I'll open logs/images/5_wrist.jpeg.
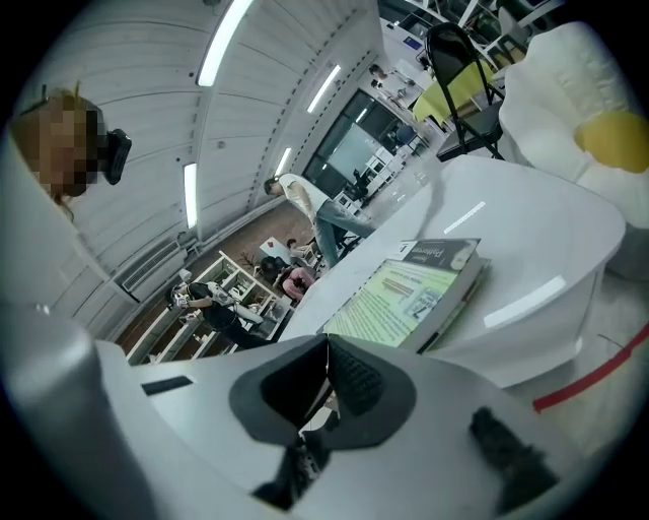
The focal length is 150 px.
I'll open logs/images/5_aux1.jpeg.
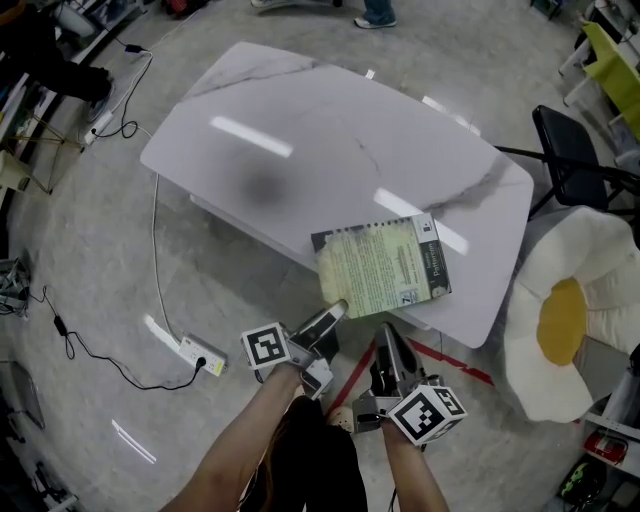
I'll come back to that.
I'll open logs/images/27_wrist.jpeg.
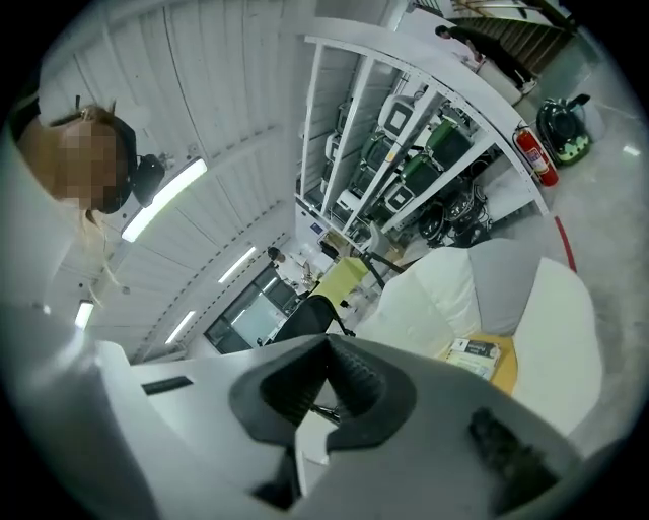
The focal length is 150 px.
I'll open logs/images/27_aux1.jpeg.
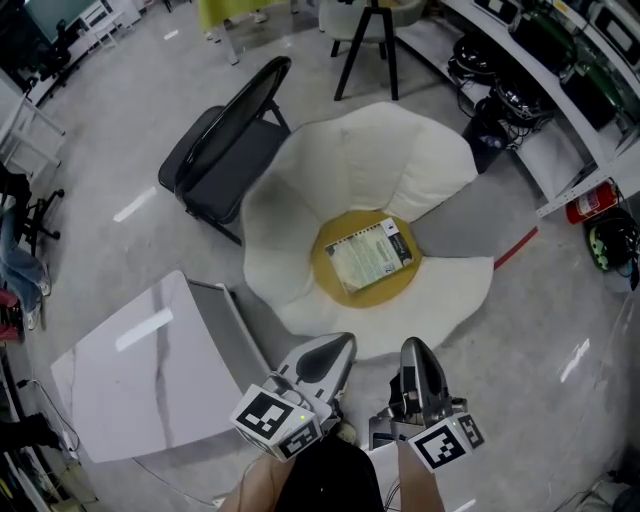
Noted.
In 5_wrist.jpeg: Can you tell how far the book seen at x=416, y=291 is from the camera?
approximately 0.18 m
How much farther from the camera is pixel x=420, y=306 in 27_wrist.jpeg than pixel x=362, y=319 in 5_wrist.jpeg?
0.34 m
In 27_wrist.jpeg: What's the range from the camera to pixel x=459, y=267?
approximately 0.48 m
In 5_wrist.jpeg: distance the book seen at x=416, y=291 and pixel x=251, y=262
approximately 3.81 m
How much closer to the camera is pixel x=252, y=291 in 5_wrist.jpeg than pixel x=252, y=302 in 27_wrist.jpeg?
1.11 m
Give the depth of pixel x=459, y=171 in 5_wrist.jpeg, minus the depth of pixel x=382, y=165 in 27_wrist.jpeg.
-0.81 m
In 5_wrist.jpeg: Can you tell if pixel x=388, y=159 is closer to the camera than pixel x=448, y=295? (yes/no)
no
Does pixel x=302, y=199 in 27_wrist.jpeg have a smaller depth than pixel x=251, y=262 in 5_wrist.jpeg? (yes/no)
yes
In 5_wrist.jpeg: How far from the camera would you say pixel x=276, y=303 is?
approximately 3.05 m
